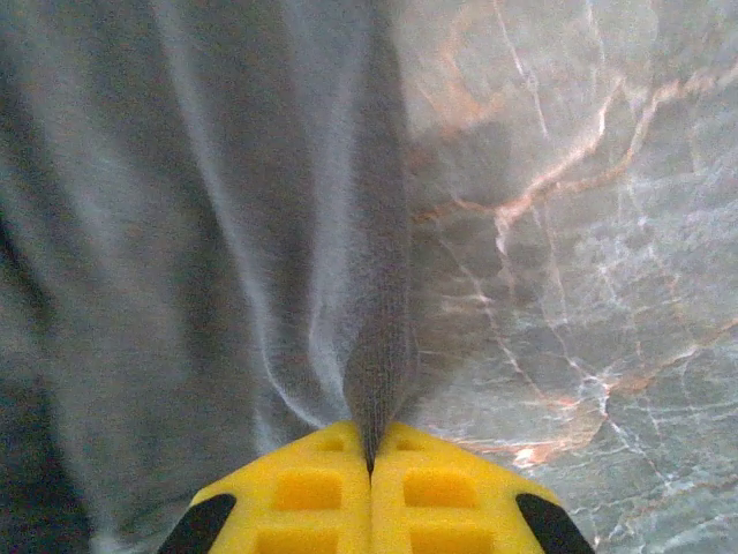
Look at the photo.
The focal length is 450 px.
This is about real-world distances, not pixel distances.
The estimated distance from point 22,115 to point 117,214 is 3.8cm.
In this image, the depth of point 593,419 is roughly 11.5cm.
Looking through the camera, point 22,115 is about 12.6cm away.
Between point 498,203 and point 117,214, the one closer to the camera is point 498,203.
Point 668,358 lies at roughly 10.9cm from the camera.
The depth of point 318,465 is 7.1cm.
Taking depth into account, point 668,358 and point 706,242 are 2.9cm apart.
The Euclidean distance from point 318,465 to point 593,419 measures 7.9cm.
